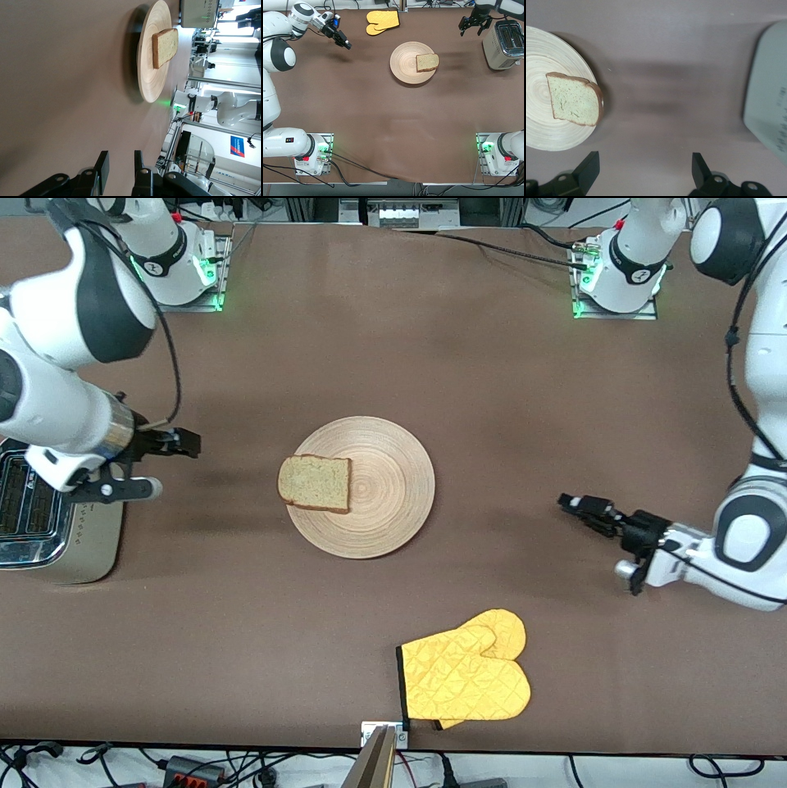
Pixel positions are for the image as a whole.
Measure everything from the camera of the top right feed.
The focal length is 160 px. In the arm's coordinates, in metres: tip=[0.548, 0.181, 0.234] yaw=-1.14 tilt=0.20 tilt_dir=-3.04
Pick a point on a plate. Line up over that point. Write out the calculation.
Plate: pixel (550, 52)
Where the gripper would land: (658, 94)
Error right in the image ≈ -0.238 m
Error up in the image ≈ 0.100 m
Image right, in the arm's axes = (cos(yaw), sin(yaw)) = (cos(-1.14), sin(-1.14)) = (0.418, -0.909)
Image up, in the arm's axes = (-sin(yaw), cos(yaw)) = (0.909, 0.418)
Move = error right × image right + error up × image up = -0.238 × (0.418, -0.909) + 0.100 × (0.909, 0.418) = (-0.009, 0.258) m
Goal = tip + move = (0.548, 0.181) + (-0.009, 0.258) = (0.539, 0.439) m
Length of the move = √((-0.009)² + 0.258²) = 0.258 m
Already lined up (within 0.02 m)? 0.258 ≥ 0.02, so no
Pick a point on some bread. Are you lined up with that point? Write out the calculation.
Bread: pixel (574, 100)
Where the gripper would land: (658, 94)
Error right in the image ≈ -0.191 m
Error up in the image ≈ -0.006 m
Image right, in the arm's axes = (cos(yaw), sin(yaw)) = (cos(-1.14), sin(-1.14)) = (0.418, -0.909)
Image up, in the arm's axes = (-sin(yaw), cos(yaw)) = (0.909, 0.418)
Move = error right × image right + error up × image up = -0.191 × (0.418, -0.909) + (-0.006) × (0.909, 0.418) = (-0.085, 0.171) m
Goal = tip + move = (0.548, 0.181) + (-0.085, 0.171) = (0.463, 0.352) m
Length of the move = √((-0.085)² + 0.171²) = 0.191 m
Lined up (within 0.02 m)? 0.191 ≥ 0.02, so no
